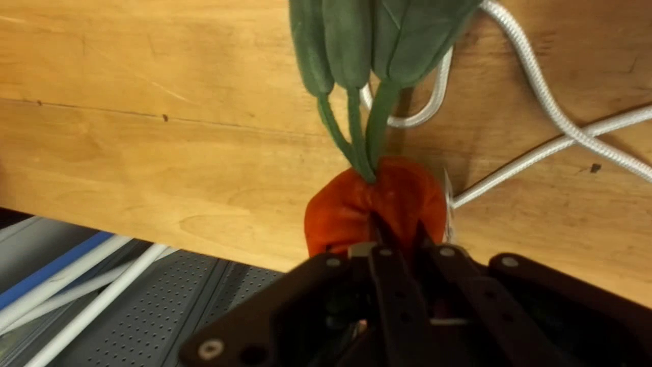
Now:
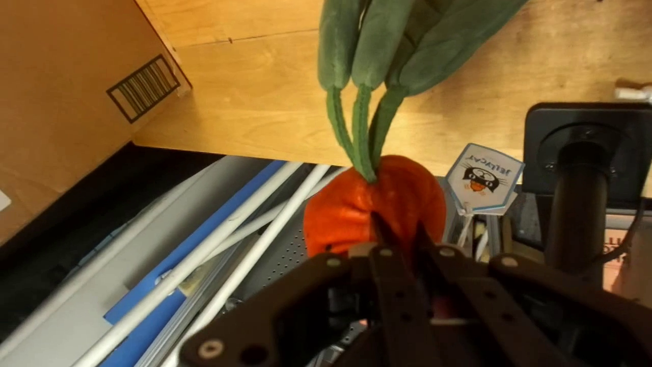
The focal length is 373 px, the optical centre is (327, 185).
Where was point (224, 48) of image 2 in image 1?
[32, 109]
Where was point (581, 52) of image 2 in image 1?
hidden
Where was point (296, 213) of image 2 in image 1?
[146, 273]
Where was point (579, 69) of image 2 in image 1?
hidden
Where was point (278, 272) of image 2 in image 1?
[111, 342]
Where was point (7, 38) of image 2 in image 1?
out of view
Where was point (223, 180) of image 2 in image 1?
[64, 228]
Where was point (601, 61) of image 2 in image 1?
hidden
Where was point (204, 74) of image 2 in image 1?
[8, 129]
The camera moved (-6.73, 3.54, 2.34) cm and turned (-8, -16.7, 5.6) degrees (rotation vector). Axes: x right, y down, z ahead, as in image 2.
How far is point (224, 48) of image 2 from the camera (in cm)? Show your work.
In image 1: (32, 109)
Lens distortion: small
Without the rotation = (32, 109) rotated by (8, 16.7, -5.6) degrees = (166, 91)
Parallax in x = 166 - 224 = -58 px
Pixels from centre = 166 - 327 = -161 px
Depth = (focal length * move right - pixels from centre * move ahead) / parallax = (373 * (-6.73) - (-161) * 2.34) / (-58) = (-2510.29 - (-376.74)) / (-58) = -2133.55 / (-58) = 36.8 cm
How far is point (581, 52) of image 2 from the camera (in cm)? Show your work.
In image 1: hidden, so can't triangulate
Estimated depth ~ 22.9 cm
